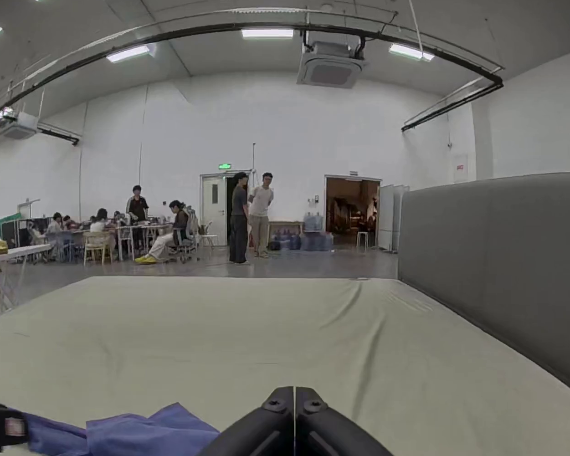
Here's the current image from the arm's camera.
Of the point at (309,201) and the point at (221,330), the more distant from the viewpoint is the point at (309,201).
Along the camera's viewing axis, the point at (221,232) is 7.2 meters out.
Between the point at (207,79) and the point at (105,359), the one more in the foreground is the point at (105,359).
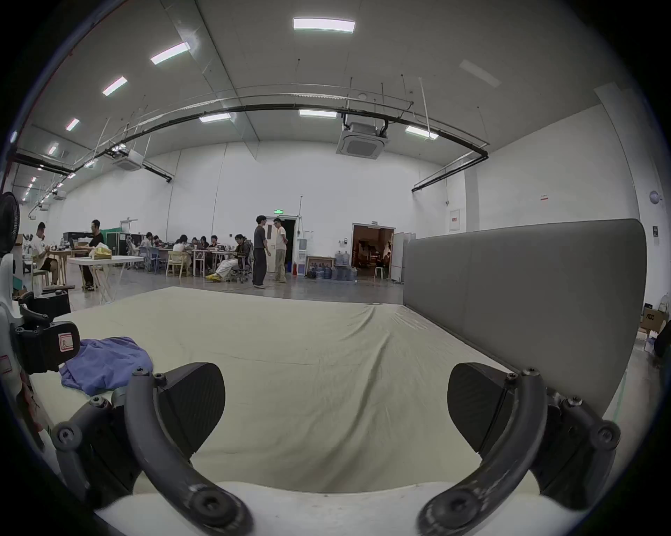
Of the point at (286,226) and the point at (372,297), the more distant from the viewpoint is the point at (286,226).
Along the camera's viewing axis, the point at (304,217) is 7.1 meters out.
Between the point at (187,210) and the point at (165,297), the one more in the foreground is the point at (165,297).
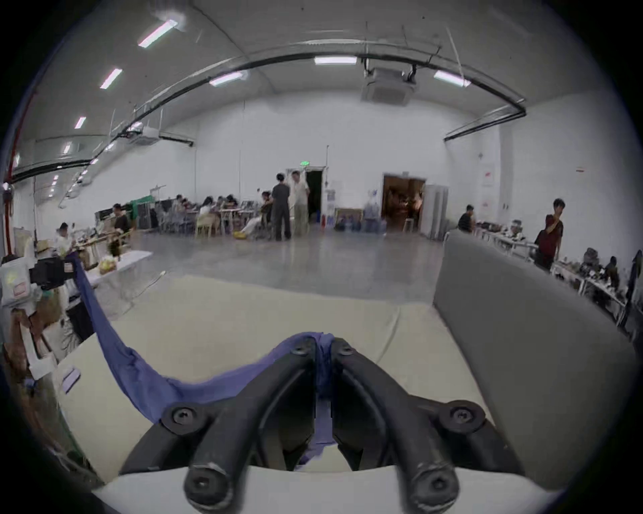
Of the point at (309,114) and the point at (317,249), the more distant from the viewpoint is the point at (309,114).
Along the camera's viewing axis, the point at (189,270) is 2.7 meters out.
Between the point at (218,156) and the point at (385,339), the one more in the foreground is the point at (385,339).
